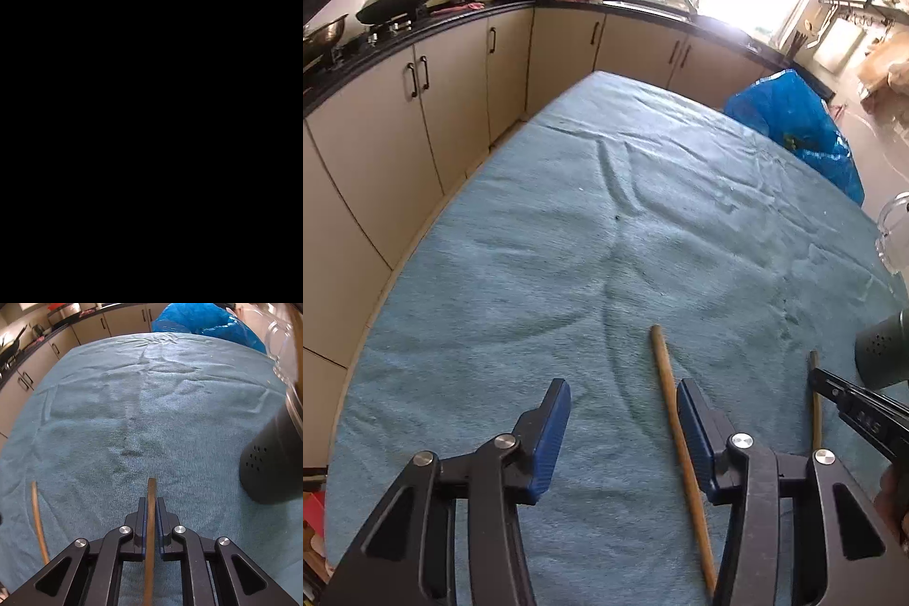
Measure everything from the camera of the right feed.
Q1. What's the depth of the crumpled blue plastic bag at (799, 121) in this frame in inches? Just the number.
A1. 20.0

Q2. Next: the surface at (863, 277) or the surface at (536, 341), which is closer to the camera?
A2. surface at (536, 341)

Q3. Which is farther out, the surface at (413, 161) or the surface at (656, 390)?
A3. surface at (413, 161)

